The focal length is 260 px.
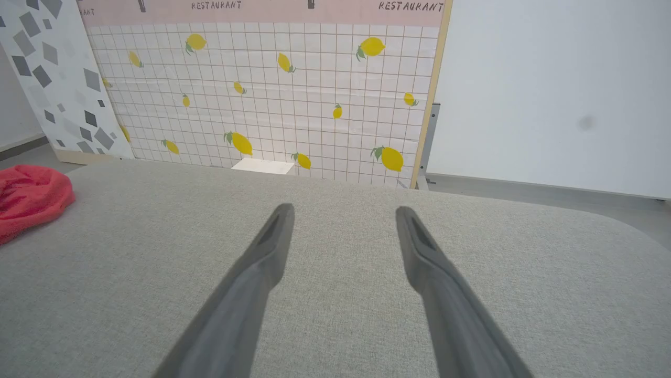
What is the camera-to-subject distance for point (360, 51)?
781mm

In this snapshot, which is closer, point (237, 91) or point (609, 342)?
point (609, 342)

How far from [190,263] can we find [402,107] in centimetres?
75.0

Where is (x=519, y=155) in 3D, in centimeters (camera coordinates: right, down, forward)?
(70.8, -12.6, 98.4)

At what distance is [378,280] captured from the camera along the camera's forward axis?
0.266 m

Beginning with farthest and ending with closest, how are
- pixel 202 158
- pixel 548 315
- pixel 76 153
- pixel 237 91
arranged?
pixel 76 153
pixel 202 158
pixel 237 91
pixel 548 315

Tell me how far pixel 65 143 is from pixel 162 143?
0.627 metres

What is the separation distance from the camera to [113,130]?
3.740ft

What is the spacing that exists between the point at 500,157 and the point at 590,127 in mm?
297

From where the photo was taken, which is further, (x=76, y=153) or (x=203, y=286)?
(x=76, y=153)

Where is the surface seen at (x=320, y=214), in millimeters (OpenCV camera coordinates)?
(-22, 37, 365)

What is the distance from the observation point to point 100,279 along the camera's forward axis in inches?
10.37

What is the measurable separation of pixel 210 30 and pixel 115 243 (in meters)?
0.803

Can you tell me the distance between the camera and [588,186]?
0.983 m

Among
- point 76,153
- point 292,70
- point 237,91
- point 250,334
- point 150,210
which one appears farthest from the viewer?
point 76,153

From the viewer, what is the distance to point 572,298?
0.252 m

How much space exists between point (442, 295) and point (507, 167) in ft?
3.799

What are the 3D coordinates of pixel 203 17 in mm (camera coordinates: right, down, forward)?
(-428, -554, 818)

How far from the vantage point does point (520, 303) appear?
24.4 cm

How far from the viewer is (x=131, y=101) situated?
3.410ft

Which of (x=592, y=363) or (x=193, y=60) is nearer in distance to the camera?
(x=592, y=363)

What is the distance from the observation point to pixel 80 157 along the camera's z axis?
1291 mm

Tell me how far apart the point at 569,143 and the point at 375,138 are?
2.355 feet
